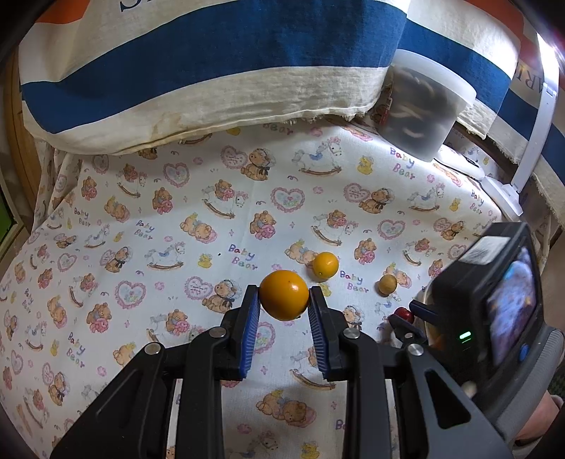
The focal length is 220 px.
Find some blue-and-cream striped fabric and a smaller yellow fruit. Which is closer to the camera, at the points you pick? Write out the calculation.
Blue-and-cream striped fabric: at (211, 71), depth ≈ 11.9 cm
Smaller yellow fruit: at (325, 265), depth ≈ 22.5 cm
Compare the depths: 11.9 < 22.5
Answer: blue-and-cream striped fabric
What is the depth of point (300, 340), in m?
0.183
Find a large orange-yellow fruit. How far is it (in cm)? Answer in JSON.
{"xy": [284, 294], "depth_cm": 10.8}
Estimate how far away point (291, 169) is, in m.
0.208
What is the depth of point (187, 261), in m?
0.219
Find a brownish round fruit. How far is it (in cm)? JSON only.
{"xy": [387, 284], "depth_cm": 22.8}
